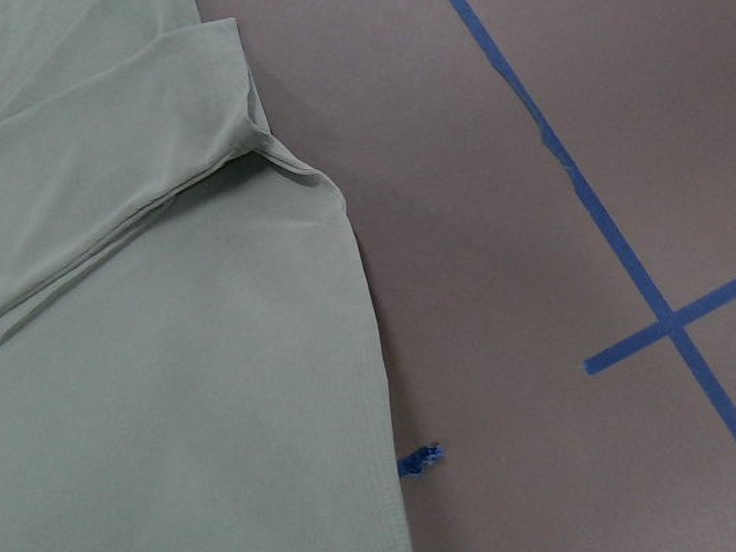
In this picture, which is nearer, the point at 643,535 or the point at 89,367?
the point at 643,535

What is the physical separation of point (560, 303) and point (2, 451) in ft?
1.364

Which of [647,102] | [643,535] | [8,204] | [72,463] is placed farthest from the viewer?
[8,204]

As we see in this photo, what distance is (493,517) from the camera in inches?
15.61

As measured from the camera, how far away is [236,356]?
44.0cm

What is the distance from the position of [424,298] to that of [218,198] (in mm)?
168

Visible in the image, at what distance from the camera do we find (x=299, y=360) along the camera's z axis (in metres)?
0.430

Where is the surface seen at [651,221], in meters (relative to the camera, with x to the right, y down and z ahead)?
(0.180, -0.035, 0.401)

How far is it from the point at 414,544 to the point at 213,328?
198 mm

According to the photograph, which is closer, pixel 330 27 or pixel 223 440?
pixel 223 440

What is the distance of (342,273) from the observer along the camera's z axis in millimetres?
431

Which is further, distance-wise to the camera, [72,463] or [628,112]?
[72,463]

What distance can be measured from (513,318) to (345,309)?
111 mm

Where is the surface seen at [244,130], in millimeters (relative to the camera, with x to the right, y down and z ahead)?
(-92, -108, 458)

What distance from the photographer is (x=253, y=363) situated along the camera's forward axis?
17.19 inches

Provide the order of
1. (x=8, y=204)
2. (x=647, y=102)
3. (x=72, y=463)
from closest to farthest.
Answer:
(x=647, y=102) → (x=72, y=463) → (x=8, y=204)

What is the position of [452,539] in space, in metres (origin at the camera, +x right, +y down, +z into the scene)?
(0.053, 0.166, 0.399)

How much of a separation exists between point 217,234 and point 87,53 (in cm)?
18.9

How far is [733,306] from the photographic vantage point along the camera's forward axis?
0.386m

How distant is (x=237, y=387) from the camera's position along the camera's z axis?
436 millimetres

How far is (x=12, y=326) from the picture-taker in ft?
1.564

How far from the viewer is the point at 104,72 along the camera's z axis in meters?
0.490

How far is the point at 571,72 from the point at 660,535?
296mm
